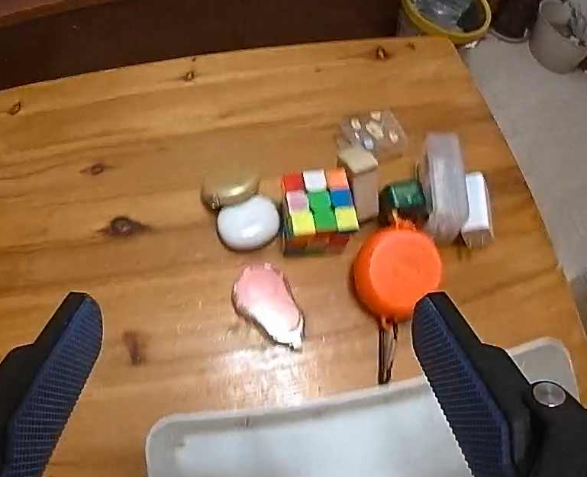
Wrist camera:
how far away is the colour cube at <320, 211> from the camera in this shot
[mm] Maybe 367 mm.
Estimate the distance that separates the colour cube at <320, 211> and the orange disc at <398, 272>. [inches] Close to 3.1 in.
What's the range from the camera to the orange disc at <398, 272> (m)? Close to 0.368 m.
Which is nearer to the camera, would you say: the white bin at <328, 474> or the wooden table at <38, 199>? The white bin is the nearer one.
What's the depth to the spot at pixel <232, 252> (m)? Somewhere near 0.402 m.
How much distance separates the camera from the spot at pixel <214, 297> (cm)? Depth: 38.6 cm.
